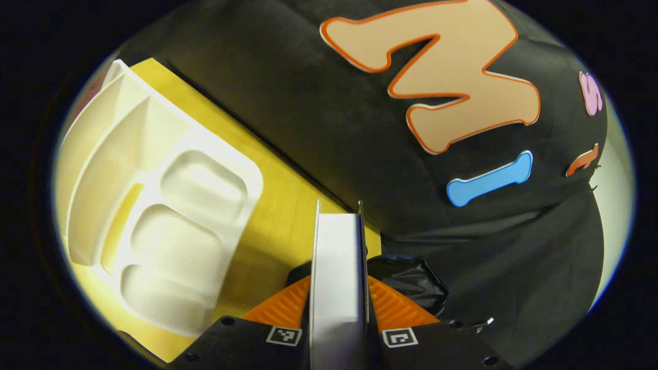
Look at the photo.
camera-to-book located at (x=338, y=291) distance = 100 millimetres.
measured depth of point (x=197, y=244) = 162 millimetres.
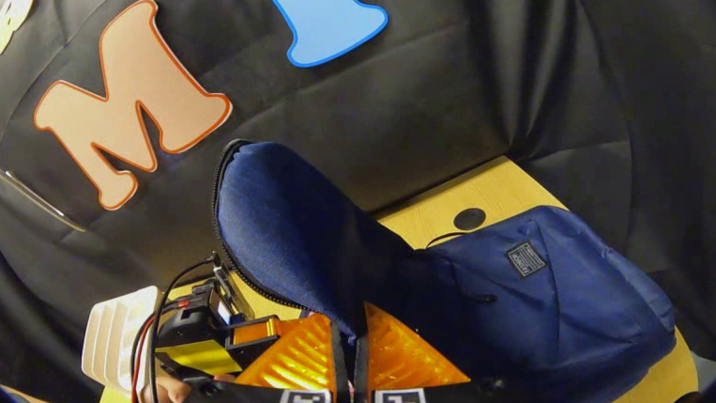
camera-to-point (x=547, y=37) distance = 372 millimetres.
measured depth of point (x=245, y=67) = 380 millimetres.
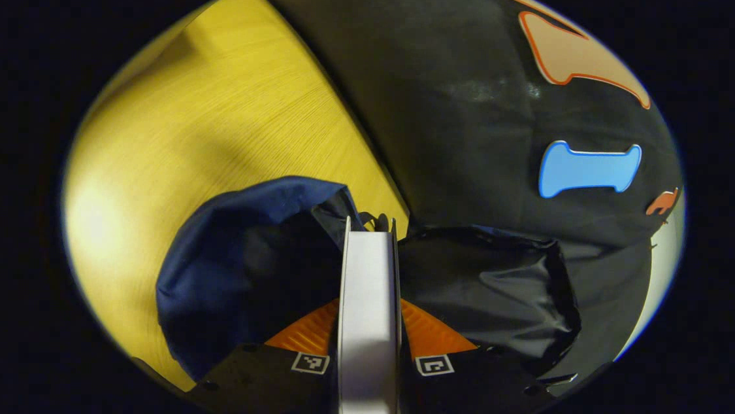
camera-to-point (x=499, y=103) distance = 222 millimetres.
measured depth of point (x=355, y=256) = 136 millimetres.
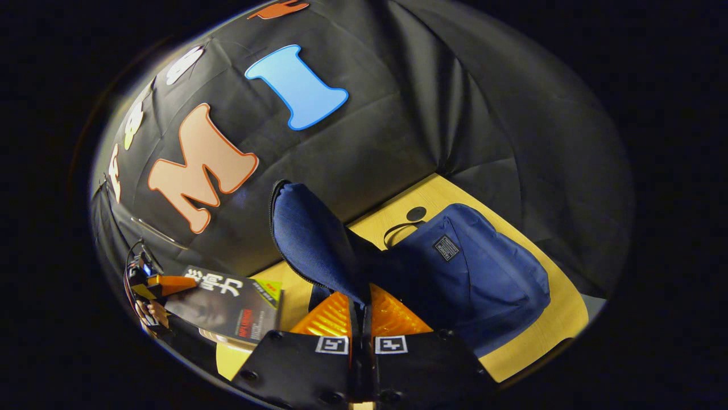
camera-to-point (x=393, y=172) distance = 501 millimetres.
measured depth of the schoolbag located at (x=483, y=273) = 195 millimetres.
